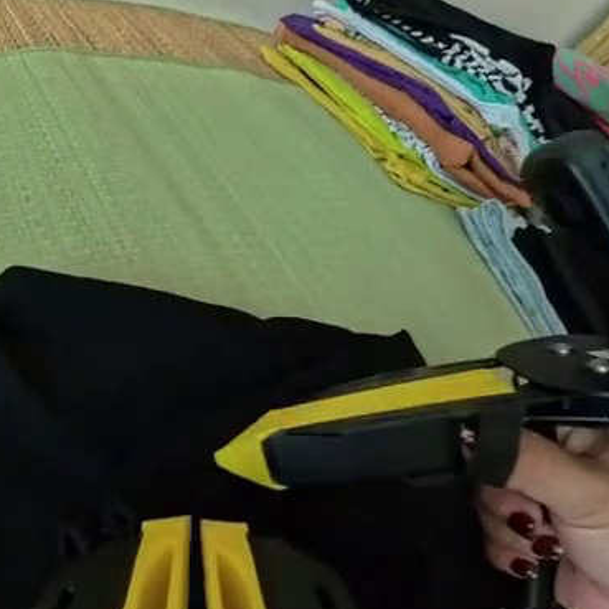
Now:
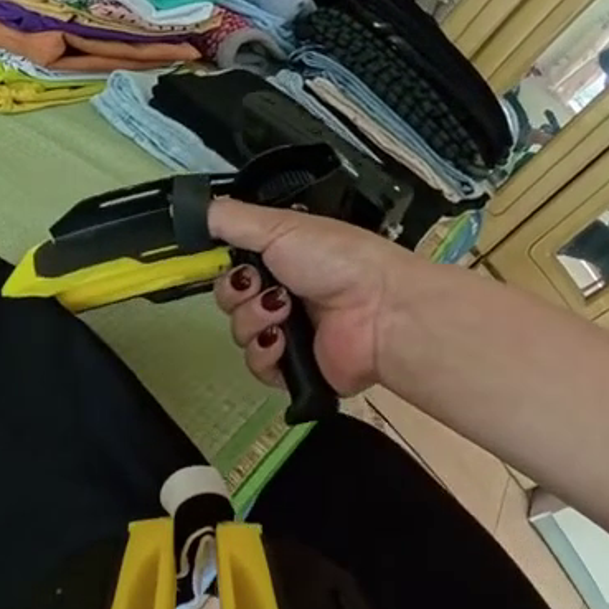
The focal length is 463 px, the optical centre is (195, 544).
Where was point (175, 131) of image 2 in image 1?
[525, 272]
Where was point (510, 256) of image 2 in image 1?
out of view
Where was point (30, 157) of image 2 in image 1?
[426, 241]
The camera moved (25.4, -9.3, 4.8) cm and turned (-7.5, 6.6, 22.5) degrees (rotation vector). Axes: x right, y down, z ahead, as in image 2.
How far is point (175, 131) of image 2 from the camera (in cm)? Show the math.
Match in image 1: (525, 272)
Lens distortion: too large to triangulate
Depth ≈ 43.1 cm
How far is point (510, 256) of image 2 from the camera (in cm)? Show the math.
Match in image 1: out of view, so can't triangulate
Depth ≈ 102.1 cm
